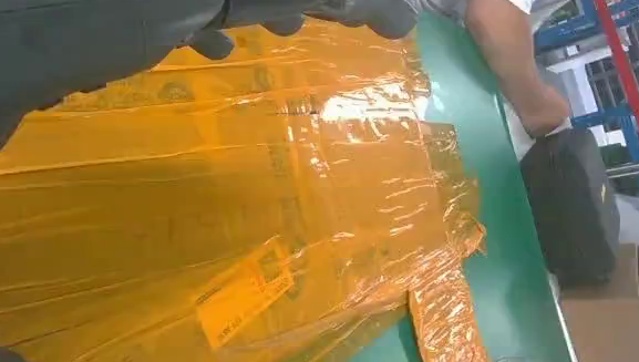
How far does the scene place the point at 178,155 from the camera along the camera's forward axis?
0.881ft

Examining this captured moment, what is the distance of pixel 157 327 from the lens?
23.7 centimetres

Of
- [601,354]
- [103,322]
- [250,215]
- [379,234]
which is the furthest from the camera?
[601,354]

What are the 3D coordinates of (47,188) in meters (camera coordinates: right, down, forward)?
(-0.121, 0.003, 0.207)

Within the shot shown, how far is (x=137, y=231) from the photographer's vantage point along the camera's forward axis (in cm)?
23.9

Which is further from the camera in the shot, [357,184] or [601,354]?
[601,354]

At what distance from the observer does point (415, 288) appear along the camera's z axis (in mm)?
444

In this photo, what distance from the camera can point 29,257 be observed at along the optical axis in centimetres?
19.7

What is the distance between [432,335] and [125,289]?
310 millimetres

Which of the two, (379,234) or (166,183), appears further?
(379,234)

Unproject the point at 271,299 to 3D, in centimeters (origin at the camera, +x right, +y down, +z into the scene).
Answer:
(-3.0, 7.4, 30.2)

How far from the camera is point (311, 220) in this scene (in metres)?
0.349

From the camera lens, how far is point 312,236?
1.138 ft

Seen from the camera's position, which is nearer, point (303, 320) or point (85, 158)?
point (85, 158)

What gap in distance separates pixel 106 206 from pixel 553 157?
763mm

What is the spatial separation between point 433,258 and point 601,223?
0.437 meters

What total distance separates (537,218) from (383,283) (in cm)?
51.4

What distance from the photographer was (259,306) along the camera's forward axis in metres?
0.293

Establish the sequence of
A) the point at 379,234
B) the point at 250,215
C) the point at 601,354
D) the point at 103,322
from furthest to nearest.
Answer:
the point at 601,354 → the point at 379,234 → the point at 250,215 → the point at 103,322

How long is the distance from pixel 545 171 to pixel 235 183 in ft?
2.197

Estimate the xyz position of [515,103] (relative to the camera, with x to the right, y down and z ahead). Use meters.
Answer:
(0.351, -0.140, 0.848)

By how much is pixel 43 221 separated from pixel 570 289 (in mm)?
823

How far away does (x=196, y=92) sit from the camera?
28.8 cm
